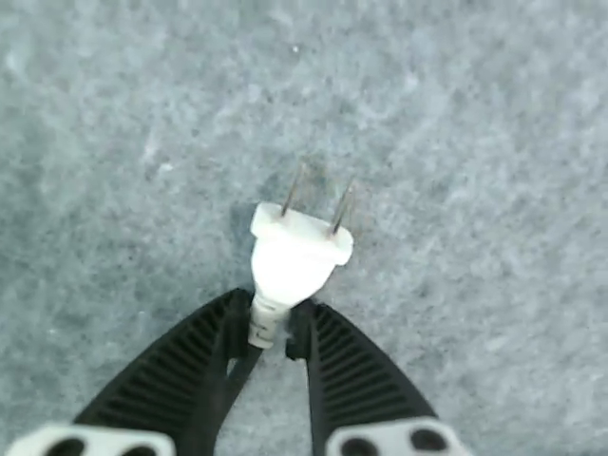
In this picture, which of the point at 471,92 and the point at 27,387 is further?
the point at 27,387

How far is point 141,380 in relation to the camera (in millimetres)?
89

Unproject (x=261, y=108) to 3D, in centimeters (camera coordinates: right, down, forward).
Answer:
(-0.9, -3.0, 11.2)

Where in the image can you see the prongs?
(293, 189)

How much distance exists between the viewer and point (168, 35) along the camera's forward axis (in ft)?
0.345

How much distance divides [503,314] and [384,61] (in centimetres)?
8.8

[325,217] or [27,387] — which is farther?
[27,387]

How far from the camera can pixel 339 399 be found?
8.9cm

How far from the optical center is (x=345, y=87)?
0.109m

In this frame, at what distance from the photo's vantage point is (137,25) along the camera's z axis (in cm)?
10.4

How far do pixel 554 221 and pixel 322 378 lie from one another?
81 mm

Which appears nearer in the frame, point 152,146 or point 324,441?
point 324,441

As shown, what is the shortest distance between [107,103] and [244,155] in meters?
0.038

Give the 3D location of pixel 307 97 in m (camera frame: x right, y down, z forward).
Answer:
(0.002, -0.032, 0.110)

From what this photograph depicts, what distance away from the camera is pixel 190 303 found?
0.466ft

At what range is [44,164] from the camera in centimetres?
12.3

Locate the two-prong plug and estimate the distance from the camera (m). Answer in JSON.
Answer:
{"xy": [298, 252], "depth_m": 0.107}

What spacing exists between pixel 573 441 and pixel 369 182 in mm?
135

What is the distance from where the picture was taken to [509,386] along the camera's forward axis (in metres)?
0.153
